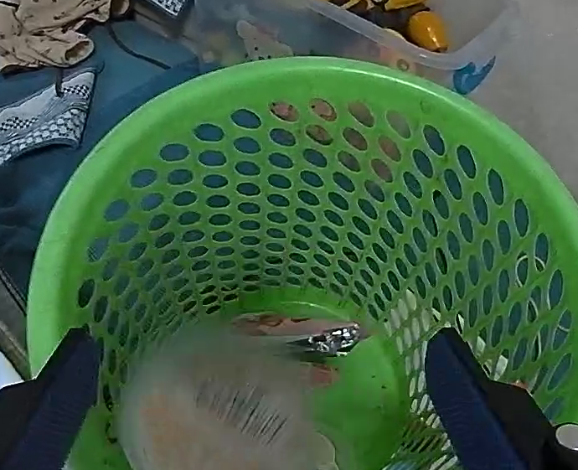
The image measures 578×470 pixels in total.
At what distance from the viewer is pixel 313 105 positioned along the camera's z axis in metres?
0.293

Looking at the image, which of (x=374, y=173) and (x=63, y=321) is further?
(x=374, y=173)

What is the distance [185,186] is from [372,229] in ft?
0.475

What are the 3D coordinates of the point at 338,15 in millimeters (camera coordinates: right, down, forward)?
(59, -246, 543)

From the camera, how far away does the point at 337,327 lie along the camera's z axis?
0.396 meters

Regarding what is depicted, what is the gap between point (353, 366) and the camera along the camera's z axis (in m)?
0.424

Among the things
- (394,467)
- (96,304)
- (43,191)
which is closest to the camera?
(96,304)

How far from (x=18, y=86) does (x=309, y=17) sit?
48.7cm

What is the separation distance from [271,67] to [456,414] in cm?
22.3

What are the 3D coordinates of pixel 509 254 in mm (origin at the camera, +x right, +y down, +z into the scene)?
(130, 13, 284)

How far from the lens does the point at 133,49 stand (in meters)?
0.840

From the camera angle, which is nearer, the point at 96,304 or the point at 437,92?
the point at 96,304

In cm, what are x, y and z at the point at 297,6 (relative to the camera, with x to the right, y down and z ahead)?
(1.3, -28.1, 59.4)

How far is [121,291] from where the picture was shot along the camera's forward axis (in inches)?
10.72

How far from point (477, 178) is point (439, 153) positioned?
0.027m

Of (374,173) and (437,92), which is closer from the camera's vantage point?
(437,92)

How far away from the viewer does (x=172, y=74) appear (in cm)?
80.9

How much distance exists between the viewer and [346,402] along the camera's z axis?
406 millimetres

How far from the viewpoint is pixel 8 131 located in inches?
25.95

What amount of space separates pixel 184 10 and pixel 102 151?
0.651 meters

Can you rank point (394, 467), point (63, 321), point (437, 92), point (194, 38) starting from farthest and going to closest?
point (194, 38)
point (394, 467)
point (437, 92)
point (63, 321)

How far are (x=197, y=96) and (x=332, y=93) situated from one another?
0.259 ft

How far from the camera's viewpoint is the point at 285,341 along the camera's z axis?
0.386 meters
